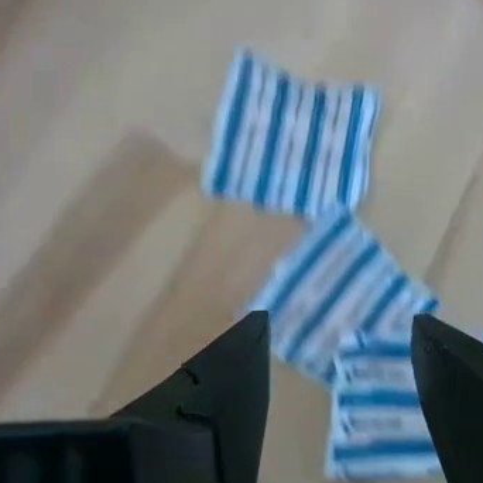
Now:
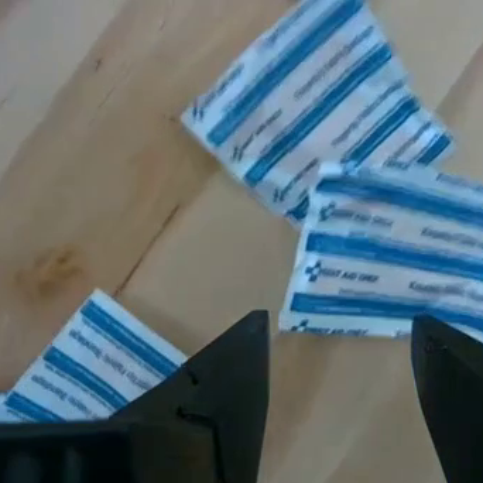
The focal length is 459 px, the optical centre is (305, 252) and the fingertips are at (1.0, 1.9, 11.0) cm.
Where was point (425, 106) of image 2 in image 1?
[413, 280]
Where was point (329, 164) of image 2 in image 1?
[347, 335]
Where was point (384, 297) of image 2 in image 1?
[409, 438]
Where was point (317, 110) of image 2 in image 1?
[331, 297]
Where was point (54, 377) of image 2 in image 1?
out of view
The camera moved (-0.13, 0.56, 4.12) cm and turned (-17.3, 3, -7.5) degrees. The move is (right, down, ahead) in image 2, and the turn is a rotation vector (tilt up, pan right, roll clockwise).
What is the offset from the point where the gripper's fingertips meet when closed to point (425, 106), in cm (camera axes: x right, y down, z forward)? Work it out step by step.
Match in image 1: (413, 280)
Lens distortion: small
With the camera's turn undone = (413, 280) rotated by (17.3, -3, 7.5) degrees = (395, 153)
Parallax in y = 153 - 106 = 47 px
Pixels from centre = 153 - 252 = -99 px
Depth = (focal length × move down - pixels from centre × move ahead) / parallax = (459 × 0.56 - (-99) × 4.12) / 47 = (257.04 - (-407.88)) / 47 = 664.92 / 47 = 14.1 cm
Right of the camera = (x - centre x) × depth / focal length = (425 - 305) × 14.1 / 459 = 3.7 cm
Down from the camera = (y - centre y) × depth / focal length = (106 - 252) × 14.1 / 459 = -4.5 cm
From the fingertips = (right, down, depth) - fingertips = (3.7, -4.5, 14.1) - (1.0, 1.9, 11.0) = (2.7, -6.4, 3.1) cm
Would closing now pinch that exact spot? no
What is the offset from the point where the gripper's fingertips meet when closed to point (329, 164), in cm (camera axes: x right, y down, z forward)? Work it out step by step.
Match in image 1: (347, 335)
Lens distortion: small
With the camera's turn undone = (347, 335) rotated by (17.3, -3, 7.5) degrees = (320, 199)
Parallax in y = 199 - 164 = 35 px
Pixels from centre = 199 - 252 = -53 px
Depth = (focal length × move down - pixels from centre × move ahead) / parallax = (459 × 0.56 - (-53) × 4.12) / 35 = (257.04 - (-218.36)) / 35 = 475.4 / 35 = 13.6 cm
Right of the camera = (x - centre x) × depth / focal length = (329 - 305) × 13.6 / 459 = 0.7 cm
Down from the camera = (y - centre y) × depth / focal length = (164 - 252) × 13.6 / 459 = -2.6 cm
From the fingertips = (right, down, depth) - fingertips = (0.7, -2.6, 13.6) - (1.0, 1.9, 11.0) = (-0.3, -4.5, 2.6) cm
Would closing now pinch that exact spot? no
